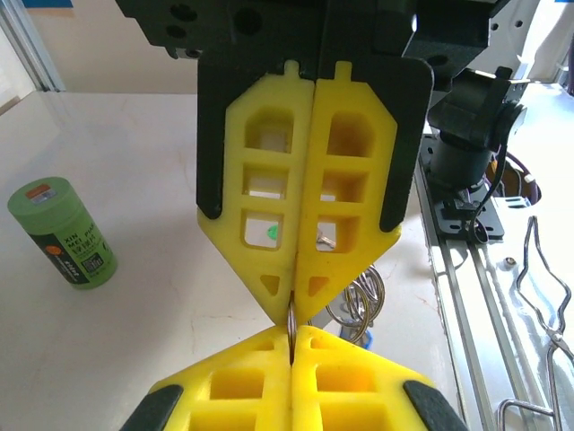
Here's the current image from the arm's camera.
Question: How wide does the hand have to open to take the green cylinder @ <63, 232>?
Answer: approx. 5.0 centimeters

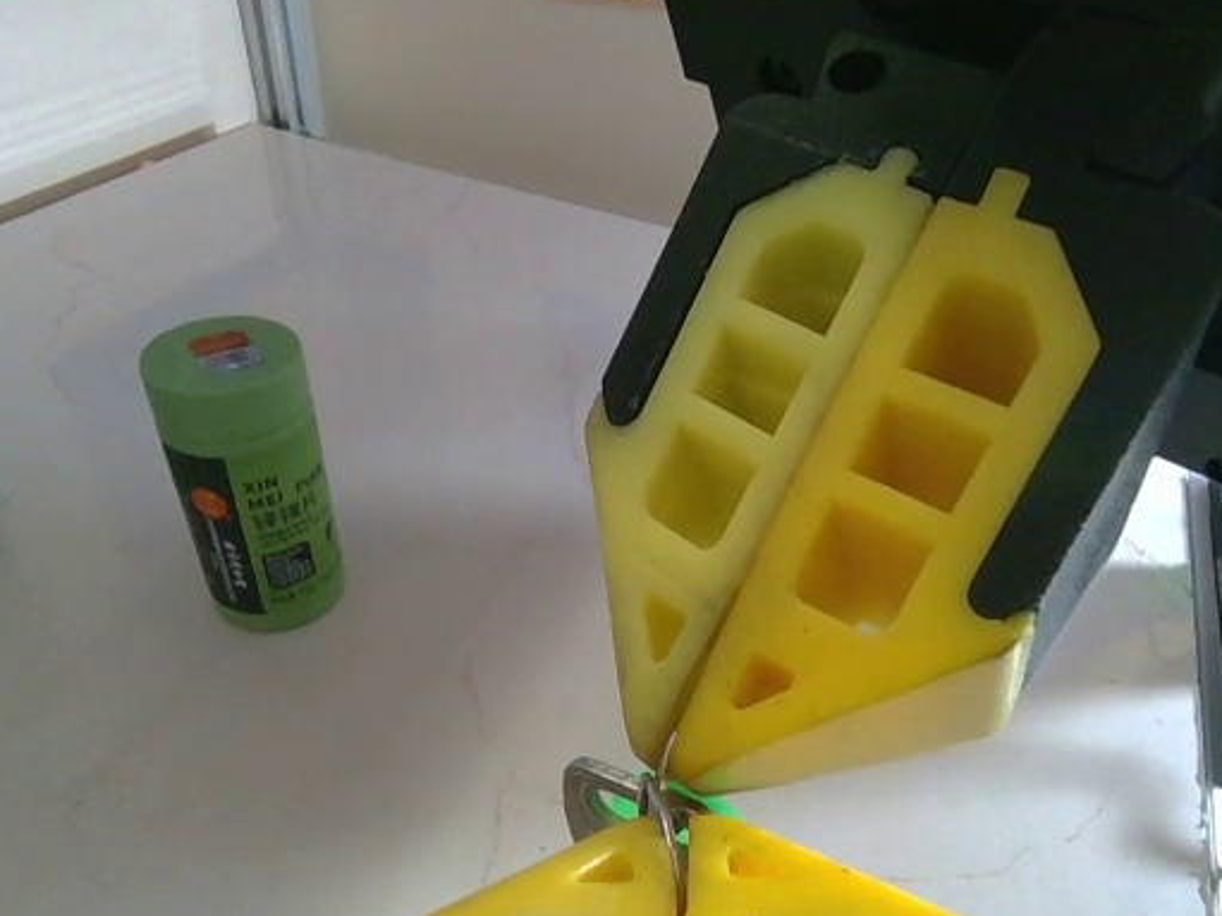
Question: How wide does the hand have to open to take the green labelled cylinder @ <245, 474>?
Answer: approx. 4.8 centimeters

